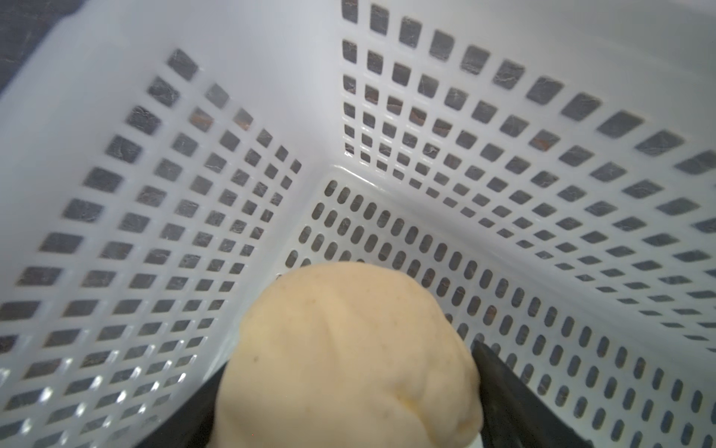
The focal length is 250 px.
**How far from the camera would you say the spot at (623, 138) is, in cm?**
7.0 centimetres, roughly.

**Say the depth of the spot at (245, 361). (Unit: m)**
0.061 metres.

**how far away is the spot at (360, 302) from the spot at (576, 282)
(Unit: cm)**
Somewhere around 13.2 centimetres.

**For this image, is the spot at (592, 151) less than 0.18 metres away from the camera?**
yes

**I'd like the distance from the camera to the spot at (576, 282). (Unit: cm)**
Around 13.3 centimetres.

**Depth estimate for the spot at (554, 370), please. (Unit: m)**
The camera is 0.134 metres from the spot at (554, 370).

